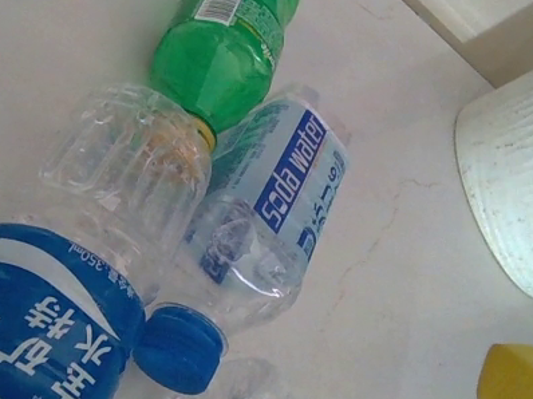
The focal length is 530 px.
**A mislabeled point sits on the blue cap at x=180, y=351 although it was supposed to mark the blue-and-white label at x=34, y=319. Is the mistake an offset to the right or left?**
right

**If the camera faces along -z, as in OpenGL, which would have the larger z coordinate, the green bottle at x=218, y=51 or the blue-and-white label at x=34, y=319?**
the blue-and-white label

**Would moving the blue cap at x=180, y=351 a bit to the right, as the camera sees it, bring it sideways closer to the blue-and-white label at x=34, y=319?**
no

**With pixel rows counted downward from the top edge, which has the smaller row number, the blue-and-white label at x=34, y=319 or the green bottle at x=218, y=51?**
the green bottle

